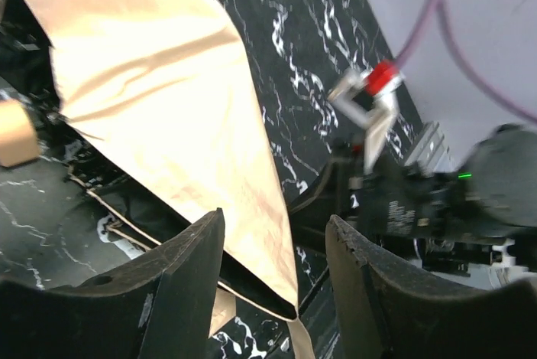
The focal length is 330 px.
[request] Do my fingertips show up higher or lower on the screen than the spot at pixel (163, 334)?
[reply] higher
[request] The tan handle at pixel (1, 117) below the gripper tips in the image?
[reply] no
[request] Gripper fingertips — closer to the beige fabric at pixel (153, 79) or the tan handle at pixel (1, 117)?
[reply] the beige fabric
